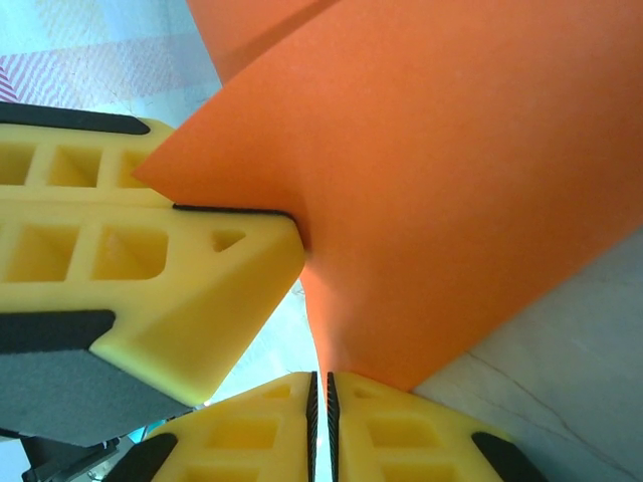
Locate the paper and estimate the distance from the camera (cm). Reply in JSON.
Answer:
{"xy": [452, 151], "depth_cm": 4.7}

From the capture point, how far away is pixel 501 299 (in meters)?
0.052

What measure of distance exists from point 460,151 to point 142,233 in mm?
51

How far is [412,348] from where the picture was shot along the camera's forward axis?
69mm

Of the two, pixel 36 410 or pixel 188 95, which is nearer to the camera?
pixel 36 410

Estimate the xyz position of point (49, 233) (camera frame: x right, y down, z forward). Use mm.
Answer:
(-42, -1, 62)

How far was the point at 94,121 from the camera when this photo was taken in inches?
3.08

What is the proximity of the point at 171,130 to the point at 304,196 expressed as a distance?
34mm

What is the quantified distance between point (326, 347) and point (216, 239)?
41mm

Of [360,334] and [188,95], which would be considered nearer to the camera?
[360,334]

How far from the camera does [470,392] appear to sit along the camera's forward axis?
0.212 feet

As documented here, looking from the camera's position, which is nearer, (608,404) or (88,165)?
(608,404)

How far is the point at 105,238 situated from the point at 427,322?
0.175 ft

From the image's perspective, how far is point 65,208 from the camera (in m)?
0.064

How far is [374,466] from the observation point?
54 mm

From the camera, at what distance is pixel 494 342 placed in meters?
0.057

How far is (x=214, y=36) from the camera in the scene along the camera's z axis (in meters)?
0.072

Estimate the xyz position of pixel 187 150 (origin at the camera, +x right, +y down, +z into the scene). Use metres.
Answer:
(-0.020, -0.014, 0.061)
